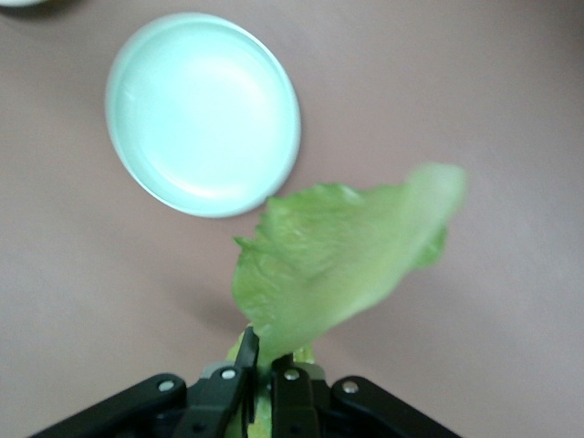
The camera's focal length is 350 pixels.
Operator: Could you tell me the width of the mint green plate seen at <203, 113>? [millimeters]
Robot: Maybe 207mm.
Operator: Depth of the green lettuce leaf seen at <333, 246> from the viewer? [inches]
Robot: 5.9in.
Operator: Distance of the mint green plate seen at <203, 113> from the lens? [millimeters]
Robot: 379mm.
